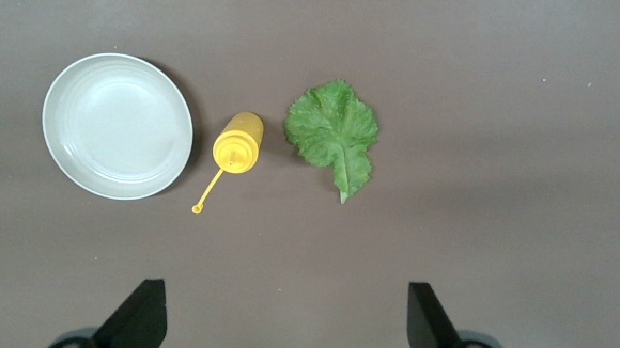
claw tip to the leaf distance:
391 millimetres.
the yellow squeeze bottle alignment move from the gripper axis:
Left: 70 millimetres and up: 25 millimetres.
approach-axis distance from the gripper tips to the yellow squeeze bottle:
272 millimetres.
